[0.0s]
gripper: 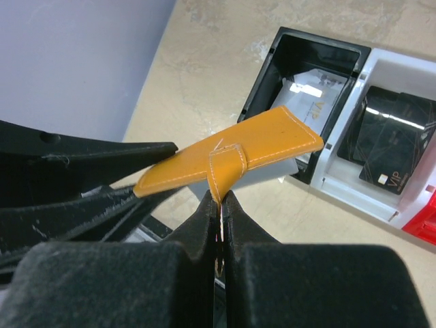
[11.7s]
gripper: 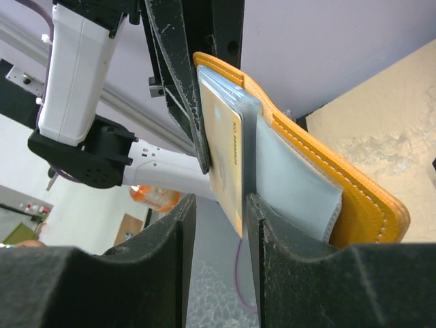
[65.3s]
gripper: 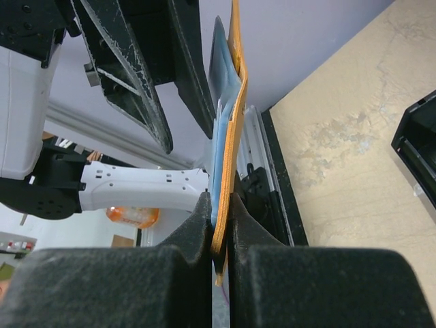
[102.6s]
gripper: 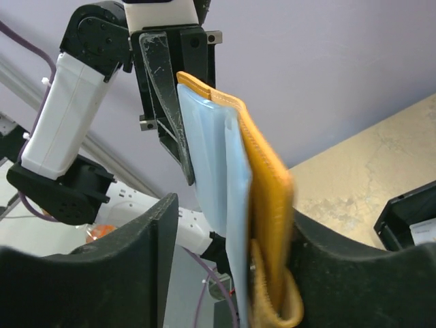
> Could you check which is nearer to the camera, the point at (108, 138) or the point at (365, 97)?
The point at (365, 97)
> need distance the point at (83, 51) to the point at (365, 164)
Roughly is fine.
Approximately 552 mm
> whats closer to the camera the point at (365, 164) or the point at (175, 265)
The point at (365, 164)
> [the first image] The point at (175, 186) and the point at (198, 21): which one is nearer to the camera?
The point at (175, 186)
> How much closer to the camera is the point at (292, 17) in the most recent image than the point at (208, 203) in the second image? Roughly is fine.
263 mm
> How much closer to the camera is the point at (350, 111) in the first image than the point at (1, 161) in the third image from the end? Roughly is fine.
1981 mm
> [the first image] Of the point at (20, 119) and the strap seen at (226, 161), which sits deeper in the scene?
The point at (20, 119)
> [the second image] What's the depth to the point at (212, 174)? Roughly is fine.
Approximately 192 mm
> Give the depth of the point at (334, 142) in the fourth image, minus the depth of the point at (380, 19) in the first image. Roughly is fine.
328 mm
